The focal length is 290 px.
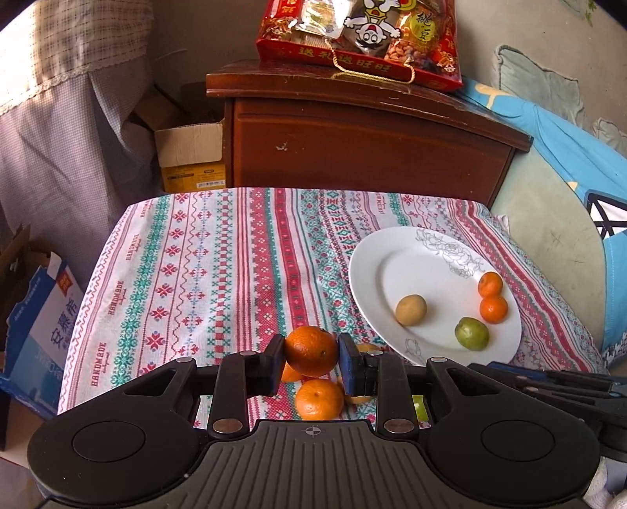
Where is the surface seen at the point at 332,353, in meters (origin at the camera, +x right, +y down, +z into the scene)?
(0.009, 0.041, 0.139)

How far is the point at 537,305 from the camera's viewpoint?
0.982ft

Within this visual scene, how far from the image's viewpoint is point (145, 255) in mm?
280

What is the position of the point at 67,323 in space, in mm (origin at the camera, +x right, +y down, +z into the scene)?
(-431, 93, 369)

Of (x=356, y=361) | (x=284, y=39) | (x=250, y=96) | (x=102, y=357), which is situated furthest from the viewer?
(x=284, y=39)

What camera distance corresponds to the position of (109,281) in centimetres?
24.6

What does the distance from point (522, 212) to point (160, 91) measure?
849 mm

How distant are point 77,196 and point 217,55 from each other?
1.571 ft

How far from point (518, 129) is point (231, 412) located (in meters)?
0.539

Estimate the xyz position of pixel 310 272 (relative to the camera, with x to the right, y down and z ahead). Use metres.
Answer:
(-0.005, 0.002, 0.294)

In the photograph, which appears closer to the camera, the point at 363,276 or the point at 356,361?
the point at 356,361

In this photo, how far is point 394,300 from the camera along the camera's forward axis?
0.279 meters

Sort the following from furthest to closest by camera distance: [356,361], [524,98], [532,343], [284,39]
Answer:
[524,98], [284,39], [532,343], [356,361]

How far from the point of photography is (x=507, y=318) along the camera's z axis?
0.270 m

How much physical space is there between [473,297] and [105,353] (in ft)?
1.225

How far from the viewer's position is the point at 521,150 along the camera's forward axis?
389 mm

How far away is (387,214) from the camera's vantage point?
0.391 metres

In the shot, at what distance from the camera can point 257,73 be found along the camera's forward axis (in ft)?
0.893

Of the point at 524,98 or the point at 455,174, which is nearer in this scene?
the point at 455,174

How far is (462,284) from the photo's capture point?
31.0cm

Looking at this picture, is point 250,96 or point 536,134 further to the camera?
point 536,134

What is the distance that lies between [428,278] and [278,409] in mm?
212

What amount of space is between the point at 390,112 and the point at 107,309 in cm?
39.3
